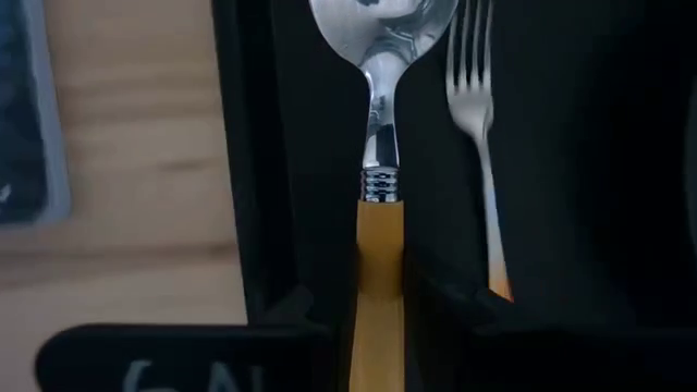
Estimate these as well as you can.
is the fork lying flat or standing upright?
the fork is lying flat on the black surface.

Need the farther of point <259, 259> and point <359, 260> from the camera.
Point <259, 259> is the farther one.

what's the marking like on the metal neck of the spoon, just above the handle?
it has a few raised rings running around it.

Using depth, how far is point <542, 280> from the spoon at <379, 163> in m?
It comes to 0.129 metres.

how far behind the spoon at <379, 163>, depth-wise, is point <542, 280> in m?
It's 0.076 metres deeper.

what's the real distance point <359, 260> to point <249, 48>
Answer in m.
Estimated: 0.113 metres.

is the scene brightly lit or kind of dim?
it's pretty dim, with the dark areas losing most of their detail.

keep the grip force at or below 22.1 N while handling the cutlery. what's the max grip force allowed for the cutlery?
the grip force should be no more than 22.1 N.

